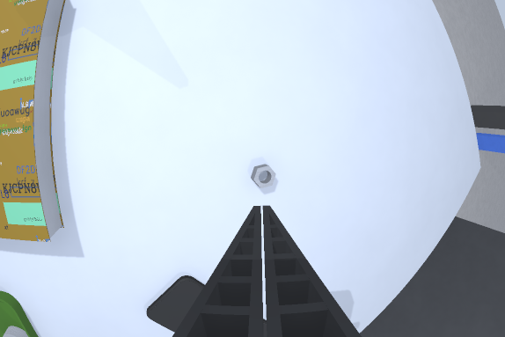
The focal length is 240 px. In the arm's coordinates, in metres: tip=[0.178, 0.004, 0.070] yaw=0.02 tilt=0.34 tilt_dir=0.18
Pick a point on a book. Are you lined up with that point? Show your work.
Book: pixel (18, 110)
Spot straight below the gripper: (223, 171)
Gap right in the image ≈ -0.176 m
Gap up in the image ≈ 0.067 m
Image right, in the arm's axes = (cos(yaw), sin(yaw)) = (cos(0.02), sin(0.02)) = (1.000, 0.020)
Image up, in the arm's axes = (-sin(yaw), cos(yaw)) = (-0.020, 1.000)
Move = gap right · image right + gap up · image up = -0.176 · (1.000, 0.020) + 0.067 · (-0.020, 1.000) = (-0.177, 0.063) m
Target = tip + move = (0.178, 0.004) + (-0.177, 0.063) = (0.001, 0.067) m
Distance to move = √((-0.177)² + 0.063²) = 0.188 m
Lined up (within 0.02 m)? 0.188 ≥ 0.02, so no
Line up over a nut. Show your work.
Nut: pixel (268, 178)
Spot straight below the gripper: (223, 171)
Gap right in the image ≈ 0.042 m
Gap up in the image ≈ -0.009 m
Image right, in the arm's axes = (cos(yaw), sin(yaw)) = (cos(0.02), sin(0.02)) = (1.000, 0.020)
Image up, in the arm's axes = (-sin(yaw), cos(yaw)) = (-0.020, 1.000)
Move = gap right · image right + gap up · image up = 0.042 · (1.000, 0.020) + (-0.009) · (-0.020, 1.000) = (0.042, -0.008) m
Target = tip + move = (0.178, 0.004) + (0.042, -0.008) = (0.220, -0.004) m
Distance to move = √(0.042² + (-0.008)²) = 0.043 m
Already lined up (within 0.02 m)? 0.043 ≥ 0.02, so no
